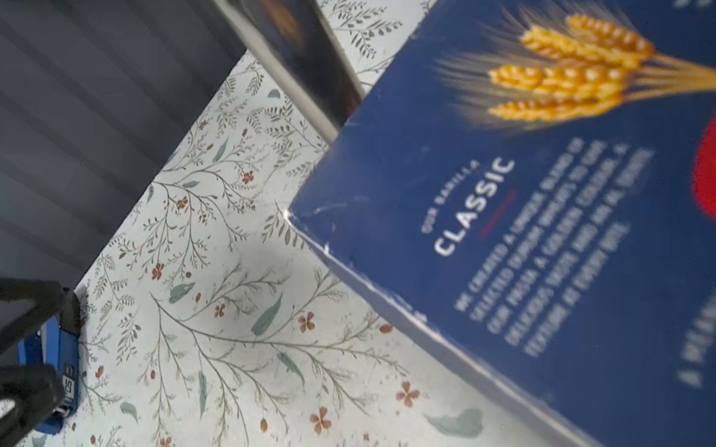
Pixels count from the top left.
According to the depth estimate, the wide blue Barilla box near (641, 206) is 9 cm from the camera.
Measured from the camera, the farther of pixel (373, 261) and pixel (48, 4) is pixel (48, 4).
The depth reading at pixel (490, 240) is 11 cm.
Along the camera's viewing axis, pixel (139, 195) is 53 cm out.
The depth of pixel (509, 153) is 11 cm.
